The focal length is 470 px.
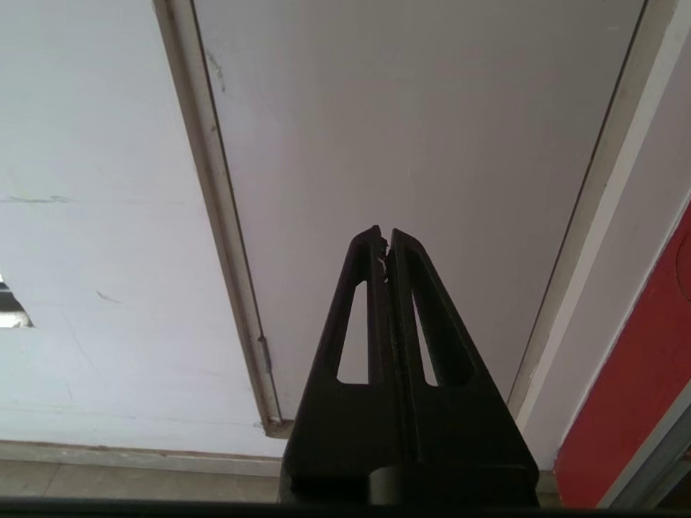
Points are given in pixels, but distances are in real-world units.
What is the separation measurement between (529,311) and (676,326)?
227 millimetres

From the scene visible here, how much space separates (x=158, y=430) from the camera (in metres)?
1.101

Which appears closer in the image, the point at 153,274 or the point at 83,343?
the point at 153,274

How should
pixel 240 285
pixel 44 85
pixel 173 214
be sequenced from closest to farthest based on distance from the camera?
pixel 44 85
pixel 173 214
pixel 240 285

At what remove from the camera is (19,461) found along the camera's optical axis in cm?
121.4

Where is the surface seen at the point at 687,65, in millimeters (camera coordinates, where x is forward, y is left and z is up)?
(515, -379, 214)

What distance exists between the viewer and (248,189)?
695 mm

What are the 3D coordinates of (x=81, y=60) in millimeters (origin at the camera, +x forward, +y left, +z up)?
(557, 319, 241)

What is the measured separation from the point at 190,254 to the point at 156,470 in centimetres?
75.8

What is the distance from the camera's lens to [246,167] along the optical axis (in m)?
0.672

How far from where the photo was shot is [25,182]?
67.1 centimetres

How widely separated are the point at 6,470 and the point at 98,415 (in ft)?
1.281

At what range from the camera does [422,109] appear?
60.2 cm

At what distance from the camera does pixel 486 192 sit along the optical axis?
672mm

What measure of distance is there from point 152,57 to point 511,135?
1.507 feet

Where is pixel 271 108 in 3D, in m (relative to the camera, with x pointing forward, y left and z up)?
(0.614, 0.098, 0.199)

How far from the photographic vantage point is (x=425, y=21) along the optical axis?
21.17 inches

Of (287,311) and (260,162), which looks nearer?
(260,162)

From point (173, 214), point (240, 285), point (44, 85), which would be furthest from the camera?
point (240, 285)

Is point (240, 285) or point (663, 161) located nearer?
point (663, 161)

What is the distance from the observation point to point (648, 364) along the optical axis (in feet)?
2.259

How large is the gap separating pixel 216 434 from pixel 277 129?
2.563 feet

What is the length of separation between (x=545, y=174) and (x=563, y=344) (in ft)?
1.084
